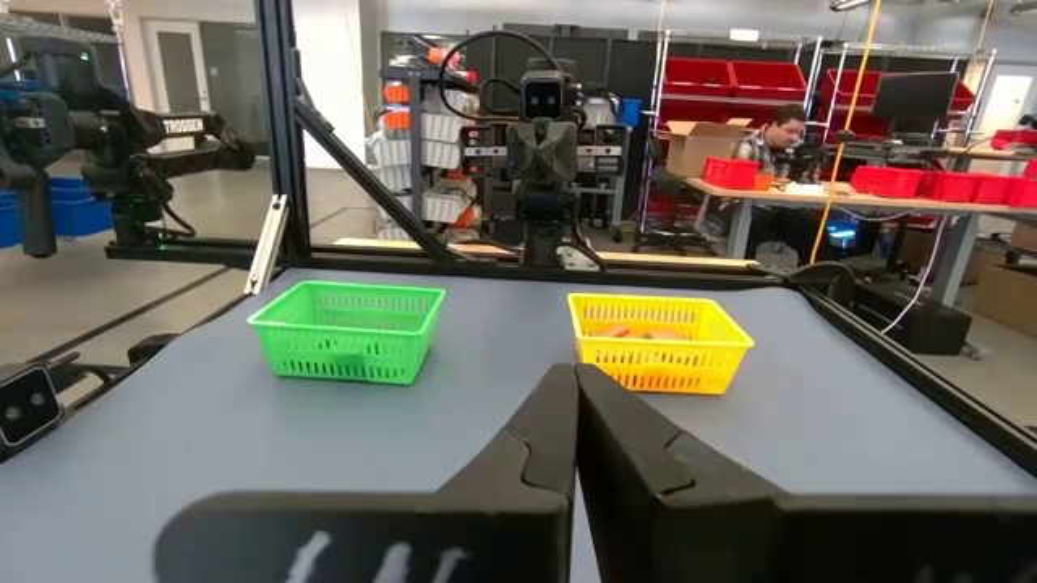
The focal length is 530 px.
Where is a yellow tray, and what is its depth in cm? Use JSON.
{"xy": [689, 365], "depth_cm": 44.5}
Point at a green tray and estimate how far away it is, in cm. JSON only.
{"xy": [341, 331], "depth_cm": 42.9}
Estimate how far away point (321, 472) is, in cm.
34.8
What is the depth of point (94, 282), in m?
2.754
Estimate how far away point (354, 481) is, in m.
0.341
